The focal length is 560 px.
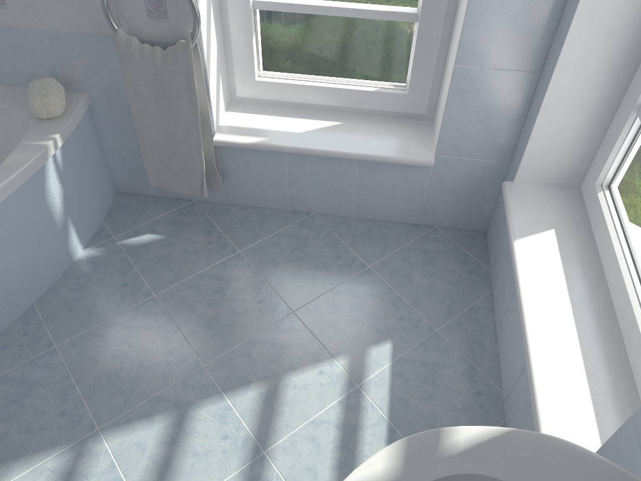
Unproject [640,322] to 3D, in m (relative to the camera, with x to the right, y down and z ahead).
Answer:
(0.74, 0.19, 1.29)

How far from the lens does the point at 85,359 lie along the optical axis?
1694 millimetres

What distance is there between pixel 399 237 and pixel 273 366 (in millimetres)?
703

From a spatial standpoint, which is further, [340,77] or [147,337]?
[340,77]

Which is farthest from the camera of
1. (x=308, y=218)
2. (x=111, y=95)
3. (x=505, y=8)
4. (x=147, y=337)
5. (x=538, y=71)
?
(x=308, y=218)

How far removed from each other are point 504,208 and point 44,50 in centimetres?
159

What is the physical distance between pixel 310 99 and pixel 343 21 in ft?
1.02

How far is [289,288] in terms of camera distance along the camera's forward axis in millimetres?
1899

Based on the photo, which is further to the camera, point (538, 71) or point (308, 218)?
point (308, 218)

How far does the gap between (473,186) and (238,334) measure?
37.6 inches

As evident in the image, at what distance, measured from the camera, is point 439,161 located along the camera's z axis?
189 cm

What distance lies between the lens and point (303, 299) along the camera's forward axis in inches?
73.6

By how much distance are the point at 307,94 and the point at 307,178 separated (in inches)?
11.7

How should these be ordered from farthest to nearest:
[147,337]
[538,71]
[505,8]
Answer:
[147,337]
[538,71]
[505,8]

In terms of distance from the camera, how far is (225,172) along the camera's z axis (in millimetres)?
2062

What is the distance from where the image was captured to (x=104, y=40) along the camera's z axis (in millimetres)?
1729

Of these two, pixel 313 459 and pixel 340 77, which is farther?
pixel 340 77

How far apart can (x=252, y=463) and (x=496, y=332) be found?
0.86 metres

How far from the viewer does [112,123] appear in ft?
6.44

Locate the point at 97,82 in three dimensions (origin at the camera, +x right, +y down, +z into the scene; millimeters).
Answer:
(-740, -526, 1846)

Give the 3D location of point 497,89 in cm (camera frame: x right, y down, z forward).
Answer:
(53, -45, 167)

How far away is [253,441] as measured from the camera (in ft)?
5.02

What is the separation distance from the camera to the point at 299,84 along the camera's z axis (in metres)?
1.97
